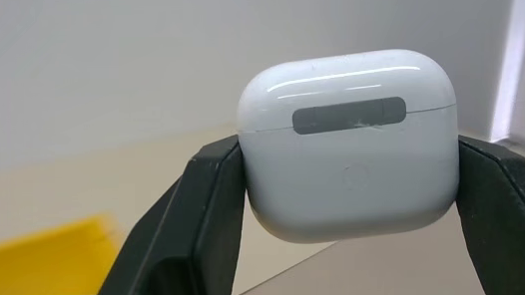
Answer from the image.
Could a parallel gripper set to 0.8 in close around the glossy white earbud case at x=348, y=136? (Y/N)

N

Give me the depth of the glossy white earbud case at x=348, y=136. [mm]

87 mm

